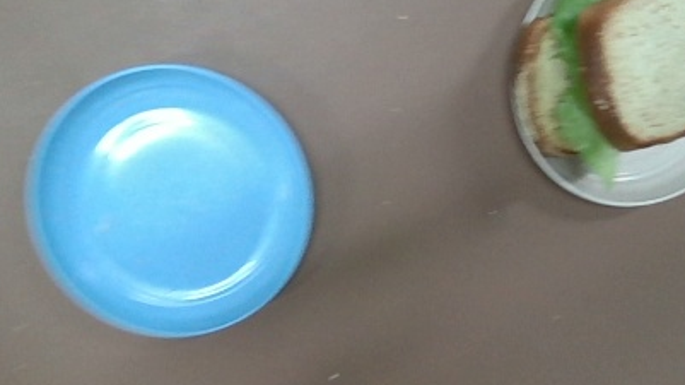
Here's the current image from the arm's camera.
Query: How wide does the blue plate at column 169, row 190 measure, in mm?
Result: 203 mm or so.
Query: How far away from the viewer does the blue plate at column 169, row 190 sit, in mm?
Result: It's about 489 mm away.
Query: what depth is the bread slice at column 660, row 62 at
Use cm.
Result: Approximately 42.8 cm.
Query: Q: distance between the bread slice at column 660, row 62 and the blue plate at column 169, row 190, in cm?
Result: Approximately 34.8 cm.
